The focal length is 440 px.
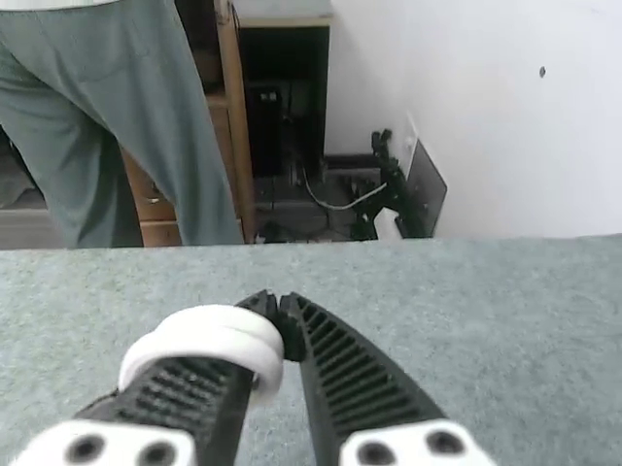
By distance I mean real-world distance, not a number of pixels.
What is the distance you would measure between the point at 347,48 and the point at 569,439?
51.69 inches

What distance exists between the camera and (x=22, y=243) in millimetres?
1497

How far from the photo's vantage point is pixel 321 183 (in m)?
1.705

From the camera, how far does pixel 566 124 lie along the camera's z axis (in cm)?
68.3

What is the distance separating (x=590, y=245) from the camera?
1.825 ft

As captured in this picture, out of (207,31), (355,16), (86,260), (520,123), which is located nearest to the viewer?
(86,260)

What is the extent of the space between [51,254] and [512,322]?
1.818 ft

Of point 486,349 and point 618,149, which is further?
point 618,149

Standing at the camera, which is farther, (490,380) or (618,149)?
(618,149)

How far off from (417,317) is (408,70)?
107.7cm

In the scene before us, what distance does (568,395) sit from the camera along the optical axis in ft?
1.368

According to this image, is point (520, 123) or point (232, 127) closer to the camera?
point (520, 123)

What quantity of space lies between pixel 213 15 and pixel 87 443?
1.112m

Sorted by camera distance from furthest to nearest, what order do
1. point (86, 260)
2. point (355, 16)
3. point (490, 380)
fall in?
point (355, 16)
point (86, 260)
point (490, 380)

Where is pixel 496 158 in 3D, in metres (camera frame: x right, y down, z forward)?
(0.391, -0.141, 0.901)

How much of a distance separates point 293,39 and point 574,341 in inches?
45.51

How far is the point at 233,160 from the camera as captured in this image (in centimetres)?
125.0

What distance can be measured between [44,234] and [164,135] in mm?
995

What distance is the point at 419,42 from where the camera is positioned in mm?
1257

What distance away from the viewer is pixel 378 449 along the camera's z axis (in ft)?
0.251

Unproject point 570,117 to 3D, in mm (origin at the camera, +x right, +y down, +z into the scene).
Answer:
(404, -167, 671)

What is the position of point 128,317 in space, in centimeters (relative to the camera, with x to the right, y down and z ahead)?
(-19.4, 10.0, 48.9)

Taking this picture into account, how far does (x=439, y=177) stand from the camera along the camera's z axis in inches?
46.86
